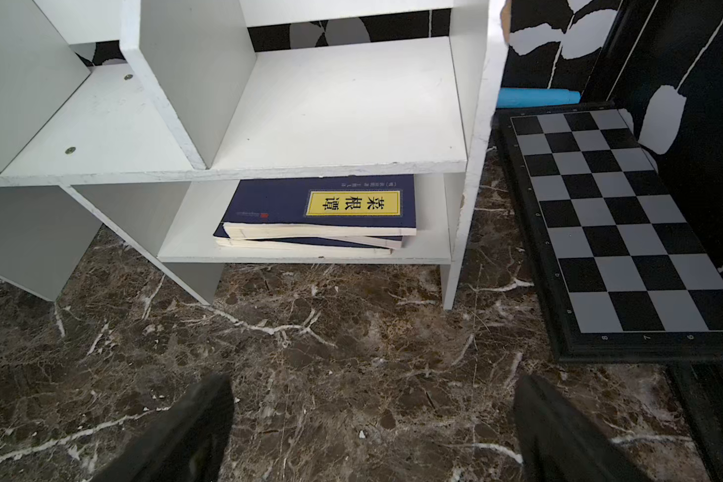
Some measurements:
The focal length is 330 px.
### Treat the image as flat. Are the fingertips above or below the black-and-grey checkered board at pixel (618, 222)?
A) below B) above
A) below

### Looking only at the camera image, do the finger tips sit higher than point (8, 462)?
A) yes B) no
A) yes

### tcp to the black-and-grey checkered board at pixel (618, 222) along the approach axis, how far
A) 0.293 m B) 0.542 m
A) 0.293 m

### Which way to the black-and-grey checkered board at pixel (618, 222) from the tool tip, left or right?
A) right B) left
A) right

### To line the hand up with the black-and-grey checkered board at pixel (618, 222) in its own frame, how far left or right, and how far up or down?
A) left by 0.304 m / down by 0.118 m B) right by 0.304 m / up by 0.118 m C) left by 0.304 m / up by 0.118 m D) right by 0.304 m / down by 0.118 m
D) right by 0.304 m / down by 0.118 m

